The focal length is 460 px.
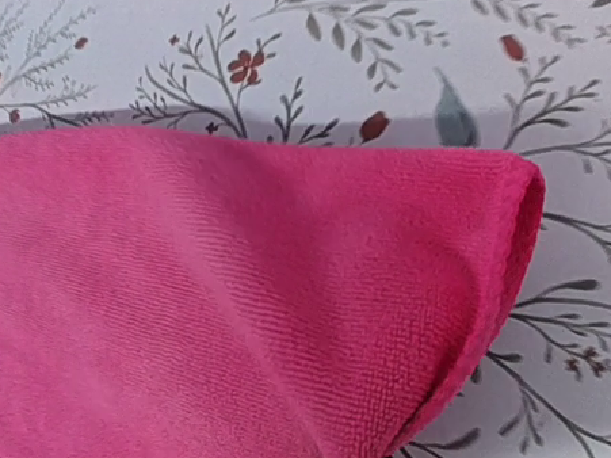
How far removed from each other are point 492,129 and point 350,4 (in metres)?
0.06

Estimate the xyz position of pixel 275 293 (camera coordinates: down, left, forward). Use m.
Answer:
(0.015, 0.007, 0.105)

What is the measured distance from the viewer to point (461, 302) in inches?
3.90

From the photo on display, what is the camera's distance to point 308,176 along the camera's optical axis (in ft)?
0.41

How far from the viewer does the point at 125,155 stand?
138 millimetres

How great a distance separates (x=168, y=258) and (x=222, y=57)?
6.9 centimetres

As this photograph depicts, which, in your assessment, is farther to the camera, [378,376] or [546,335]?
[546,335]

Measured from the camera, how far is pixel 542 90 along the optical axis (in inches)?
4.76

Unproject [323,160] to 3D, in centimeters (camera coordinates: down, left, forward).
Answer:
(-1.9, -0.5, 12.5)

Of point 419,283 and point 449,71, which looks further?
point 449,71

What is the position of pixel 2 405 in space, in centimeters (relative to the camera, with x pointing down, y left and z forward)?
(7.0, 12.6, 15.3)

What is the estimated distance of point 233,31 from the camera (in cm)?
14.8

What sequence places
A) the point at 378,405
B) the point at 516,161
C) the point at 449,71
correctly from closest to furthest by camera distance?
1. the point at 378,405
2. the point at 516,161
3. the point at 449,71

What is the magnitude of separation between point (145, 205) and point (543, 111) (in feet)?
0.40

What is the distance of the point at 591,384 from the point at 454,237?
6.3 cm

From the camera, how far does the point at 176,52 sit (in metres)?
0.15

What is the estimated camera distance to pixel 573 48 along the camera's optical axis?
119 mm

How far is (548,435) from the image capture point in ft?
0.37

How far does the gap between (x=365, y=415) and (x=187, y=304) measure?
66mm

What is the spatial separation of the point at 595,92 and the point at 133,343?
0.16 m

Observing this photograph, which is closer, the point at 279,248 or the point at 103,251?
the point at 279,248

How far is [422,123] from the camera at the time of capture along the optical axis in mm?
129

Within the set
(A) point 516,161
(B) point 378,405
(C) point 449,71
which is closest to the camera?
(B) point 378,405
